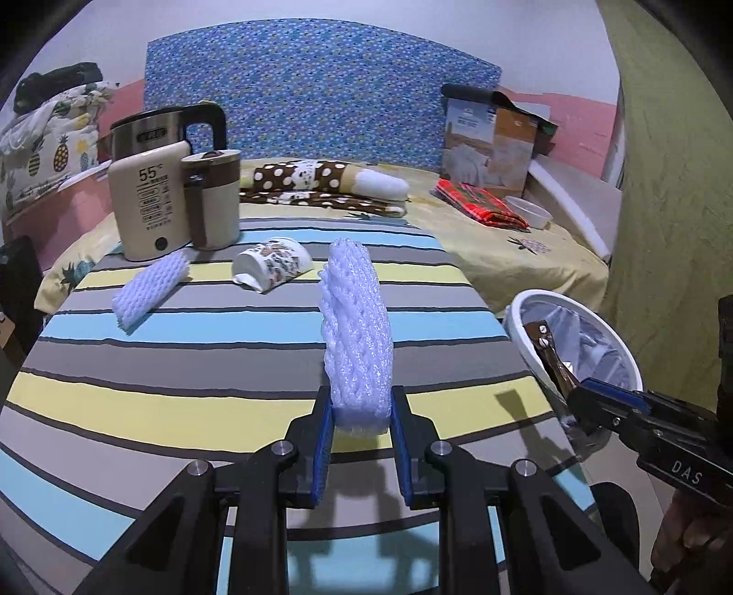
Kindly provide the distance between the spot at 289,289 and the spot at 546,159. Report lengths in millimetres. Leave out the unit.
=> 1477
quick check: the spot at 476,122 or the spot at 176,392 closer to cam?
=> spot at 176,392
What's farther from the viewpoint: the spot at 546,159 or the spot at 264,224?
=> spot at 546,159
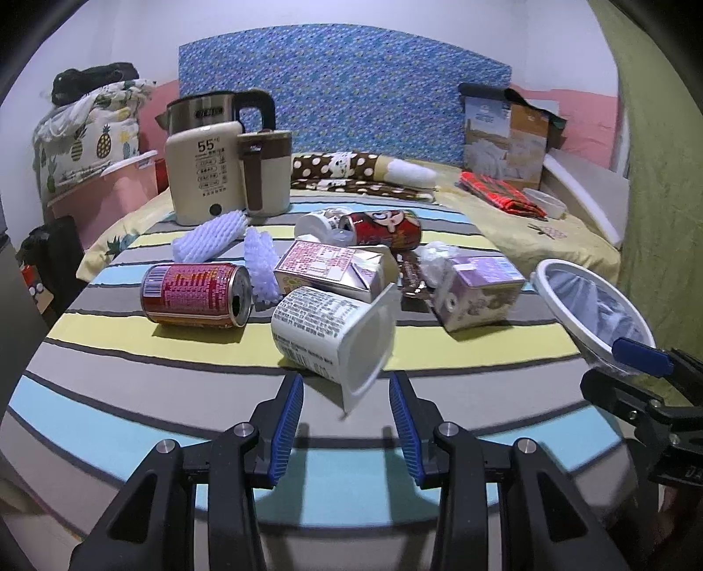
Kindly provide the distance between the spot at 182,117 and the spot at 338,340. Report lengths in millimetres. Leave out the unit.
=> 418
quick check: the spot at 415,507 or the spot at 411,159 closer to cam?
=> spot at 415,507
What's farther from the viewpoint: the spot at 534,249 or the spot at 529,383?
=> spot at 534,249
